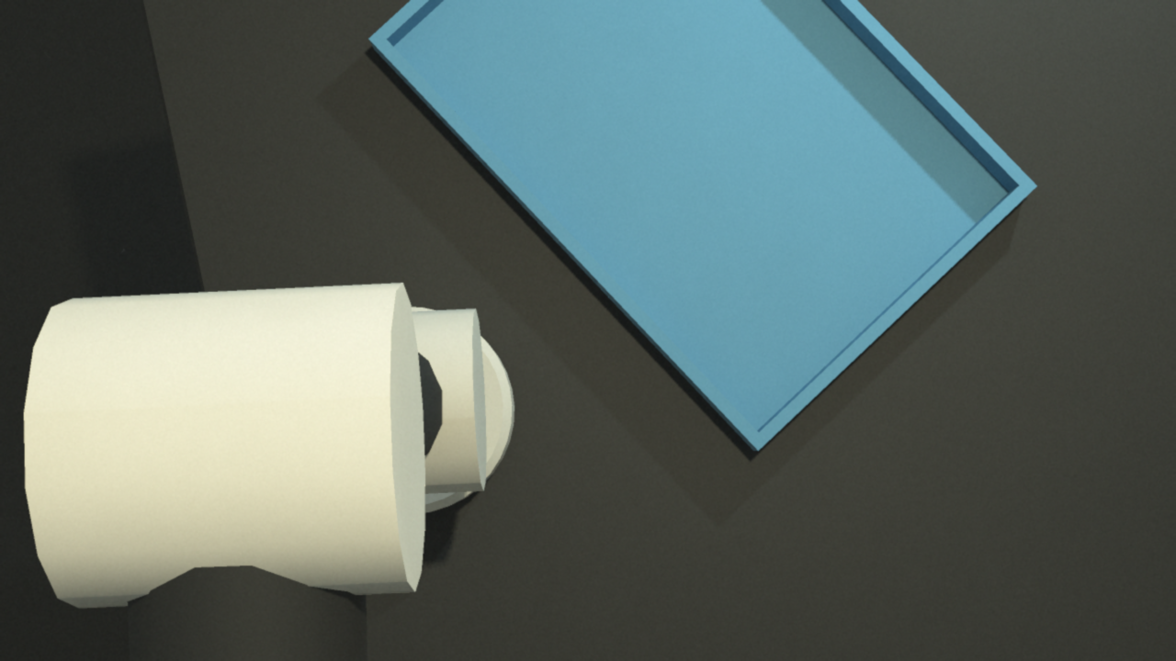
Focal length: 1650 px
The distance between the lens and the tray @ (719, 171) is 826 millimeters.
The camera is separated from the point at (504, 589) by 814 millimeters.
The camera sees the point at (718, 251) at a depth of 823 millimeters.
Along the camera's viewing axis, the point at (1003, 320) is 823 millimeters out.
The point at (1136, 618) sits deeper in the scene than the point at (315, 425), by 444 millimeters.
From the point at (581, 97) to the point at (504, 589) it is 248 millimeters.
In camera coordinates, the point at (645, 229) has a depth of 823 millimeters.
